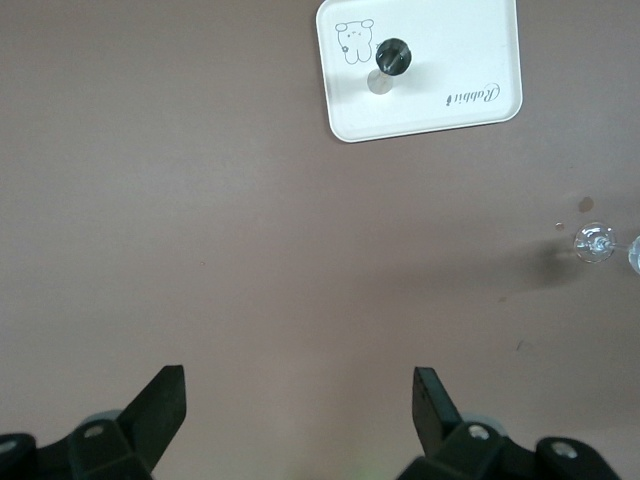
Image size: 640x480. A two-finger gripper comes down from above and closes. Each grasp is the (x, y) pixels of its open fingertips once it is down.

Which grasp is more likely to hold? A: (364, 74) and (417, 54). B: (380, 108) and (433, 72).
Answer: A

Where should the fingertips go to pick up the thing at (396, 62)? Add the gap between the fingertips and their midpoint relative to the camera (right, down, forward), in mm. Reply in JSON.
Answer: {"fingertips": [[369, 50], [411, 75]], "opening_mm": 67, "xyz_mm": [92, -249, 528]}

